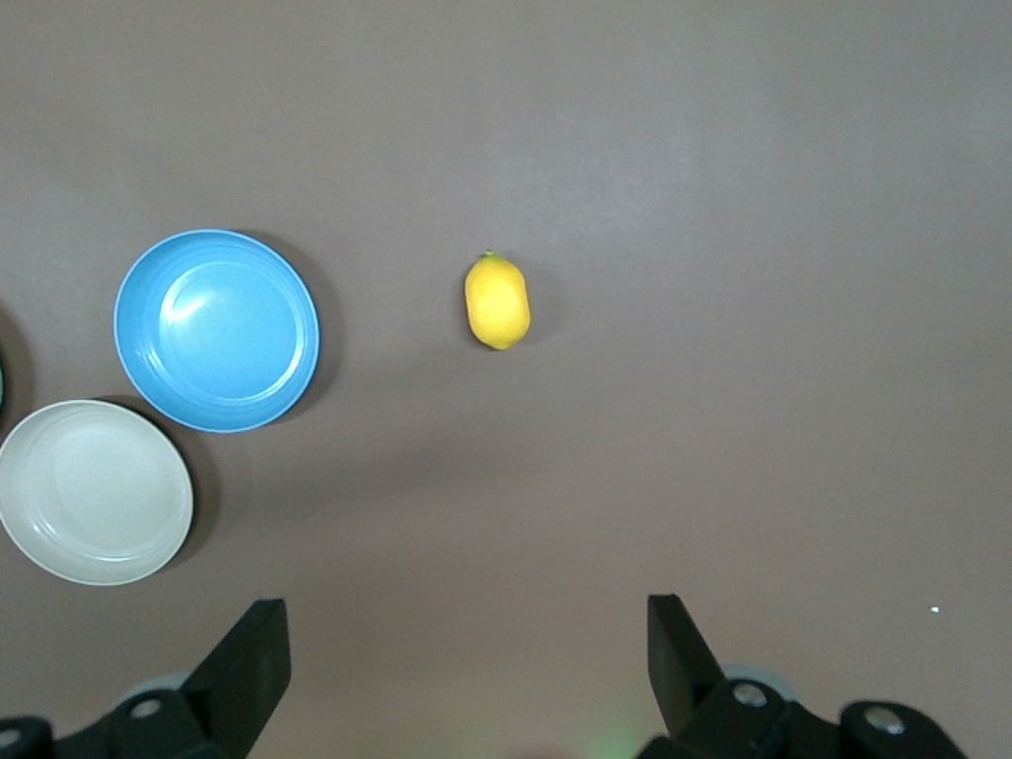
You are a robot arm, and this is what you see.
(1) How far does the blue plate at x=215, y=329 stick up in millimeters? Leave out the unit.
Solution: 23
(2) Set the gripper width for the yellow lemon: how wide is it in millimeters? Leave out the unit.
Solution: 55
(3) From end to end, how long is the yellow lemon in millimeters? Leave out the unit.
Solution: 93
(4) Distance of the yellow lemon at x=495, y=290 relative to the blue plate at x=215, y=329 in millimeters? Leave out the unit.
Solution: 288
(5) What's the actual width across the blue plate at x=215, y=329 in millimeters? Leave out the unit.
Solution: 198
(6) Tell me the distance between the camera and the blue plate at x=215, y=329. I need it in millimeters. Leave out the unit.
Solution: 609
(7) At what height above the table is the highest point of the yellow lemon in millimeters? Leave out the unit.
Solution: 59
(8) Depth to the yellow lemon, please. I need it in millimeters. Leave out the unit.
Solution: 556
